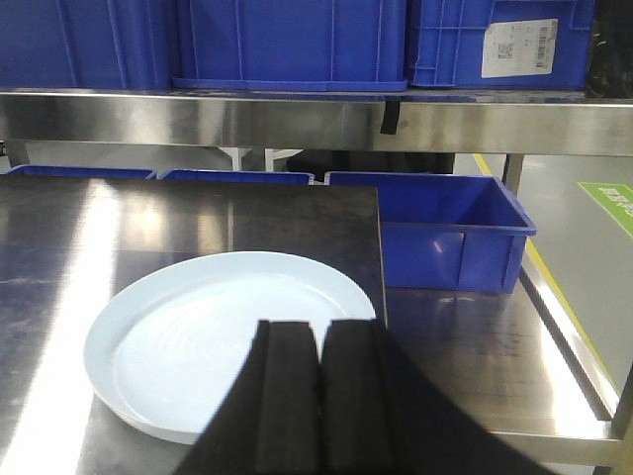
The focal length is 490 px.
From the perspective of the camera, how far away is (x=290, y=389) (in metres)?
0.089

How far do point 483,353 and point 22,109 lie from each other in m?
0.859

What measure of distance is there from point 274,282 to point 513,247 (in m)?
0.762

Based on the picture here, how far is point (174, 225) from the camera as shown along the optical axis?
1.570 ft

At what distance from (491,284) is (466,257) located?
3.22 inches

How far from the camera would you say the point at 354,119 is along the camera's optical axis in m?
0.552

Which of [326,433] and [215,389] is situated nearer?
[326,433]

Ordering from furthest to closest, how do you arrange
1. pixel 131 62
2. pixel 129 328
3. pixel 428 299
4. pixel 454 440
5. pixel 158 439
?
pixel 428 299
pixel 131 62
pixel 129 328
pixel 158 439
pixel 454 440

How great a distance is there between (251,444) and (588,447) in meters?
0.894

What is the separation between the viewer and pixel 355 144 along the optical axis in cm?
56.7

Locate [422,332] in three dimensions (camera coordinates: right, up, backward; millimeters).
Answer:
(214, -223, -988)

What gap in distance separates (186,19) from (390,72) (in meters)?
0.314

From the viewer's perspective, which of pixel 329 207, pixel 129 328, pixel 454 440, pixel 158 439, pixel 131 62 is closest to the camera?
pixel 454 440

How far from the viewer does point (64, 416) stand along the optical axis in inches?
10.28

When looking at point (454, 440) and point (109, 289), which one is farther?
point (109, 289)

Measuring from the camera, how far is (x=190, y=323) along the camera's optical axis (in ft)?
1.073

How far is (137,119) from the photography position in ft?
1.839

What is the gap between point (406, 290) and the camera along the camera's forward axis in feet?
3.485

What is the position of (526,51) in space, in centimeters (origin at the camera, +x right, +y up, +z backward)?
(31.5, 25.5, -73.9)

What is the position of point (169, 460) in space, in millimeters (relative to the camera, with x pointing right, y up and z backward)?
(-70, -114, -234)

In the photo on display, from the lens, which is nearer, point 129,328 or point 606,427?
point 129,328

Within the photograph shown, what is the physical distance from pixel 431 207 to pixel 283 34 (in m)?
0.655

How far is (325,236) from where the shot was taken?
1.496 ft
